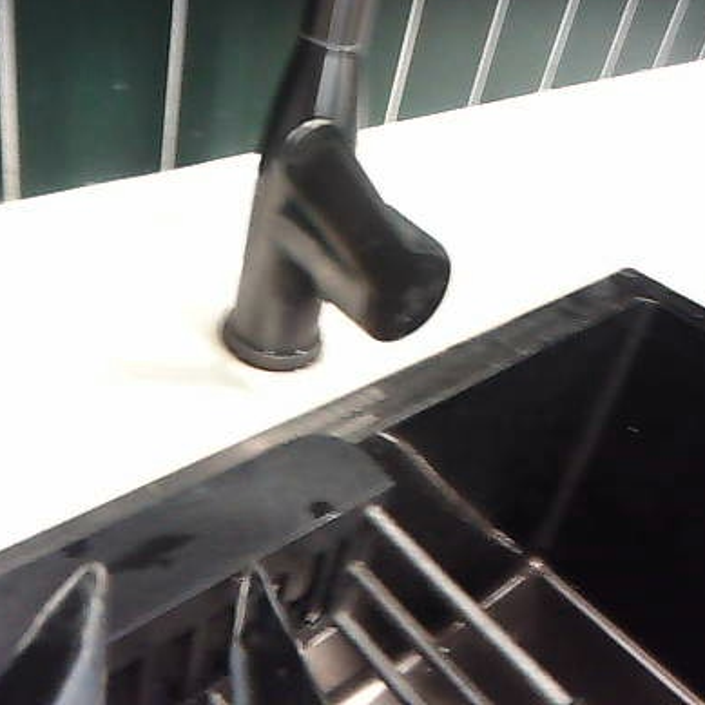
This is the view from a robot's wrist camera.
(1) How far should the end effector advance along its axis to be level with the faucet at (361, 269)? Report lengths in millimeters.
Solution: 178 millimeters in the pointing direction.
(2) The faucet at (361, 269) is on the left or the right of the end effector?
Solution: My answer: right.
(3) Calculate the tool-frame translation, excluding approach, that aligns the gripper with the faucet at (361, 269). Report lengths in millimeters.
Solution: It's 44 millimeters right and 54 millimeters down in the gripper's frame.
